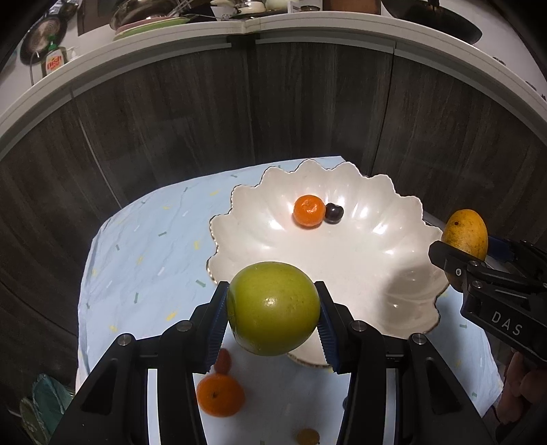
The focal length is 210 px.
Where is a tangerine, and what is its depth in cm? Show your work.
Pixel: (308, 212)
Edges: (293, 210), (325, 210)
Size in the image = 325 - 293 = 32 px
Real size: about 4.4 cm
Distance = focal length * real size / size in the image = 210 * 4.4 / 32 = 28.9 cm
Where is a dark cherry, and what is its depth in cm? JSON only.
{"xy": [333, 212], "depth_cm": 29.1}
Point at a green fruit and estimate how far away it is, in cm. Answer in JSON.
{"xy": [272, 300], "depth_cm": 8.0}
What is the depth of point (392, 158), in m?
0.375
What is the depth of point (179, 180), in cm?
49.8
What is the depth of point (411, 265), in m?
0.226
